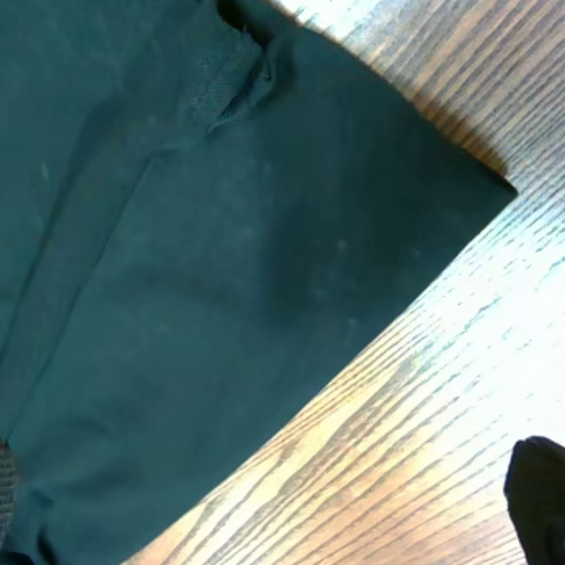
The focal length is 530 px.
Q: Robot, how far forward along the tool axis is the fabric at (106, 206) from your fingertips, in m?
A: 0.151 m
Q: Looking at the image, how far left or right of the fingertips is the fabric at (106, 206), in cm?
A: Left 6.8 cm
